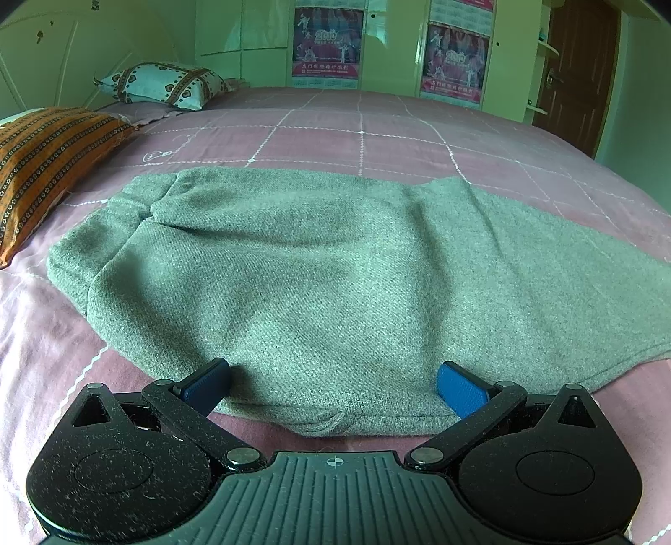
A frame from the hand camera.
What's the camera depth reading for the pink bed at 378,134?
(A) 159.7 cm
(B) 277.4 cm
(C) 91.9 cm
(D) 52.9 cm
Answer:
(D) 52.9 cm
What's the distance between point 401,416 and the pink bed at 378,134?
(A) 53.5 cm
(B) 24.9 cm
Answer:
(A) 53.5 cm
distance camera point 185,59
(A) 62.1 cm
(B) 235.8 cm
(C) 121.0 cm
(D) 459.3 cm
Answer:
(C) 121.0 cm
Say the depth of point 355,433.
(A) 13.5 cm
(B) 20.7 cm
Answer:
(A) 13.5 cm
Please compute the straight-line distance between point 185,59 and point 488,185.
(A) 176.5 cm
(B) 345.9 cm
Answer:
(A) 176.5 cm
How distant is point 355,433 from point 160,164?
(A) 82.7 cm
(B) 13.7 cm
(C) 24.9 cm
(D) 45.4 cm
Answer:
(D) 45.4 cm
